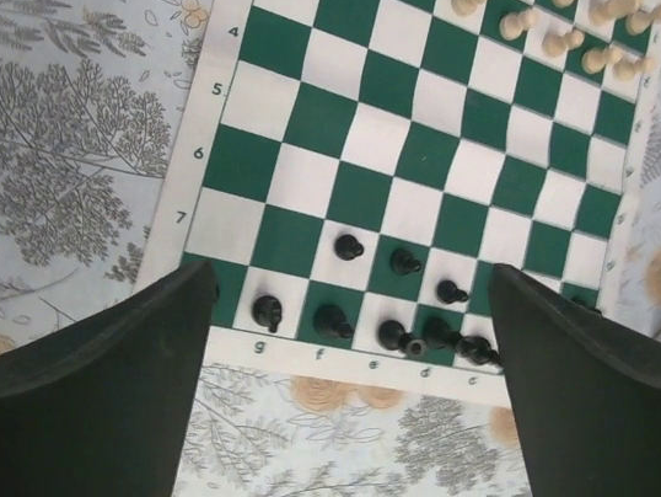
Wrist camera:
- With respect to the gripper, is the board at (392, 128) located on the left or on the right?
- right
- The board: how far in front of the fingers, along the direction the hand points?
- 6.7 inches
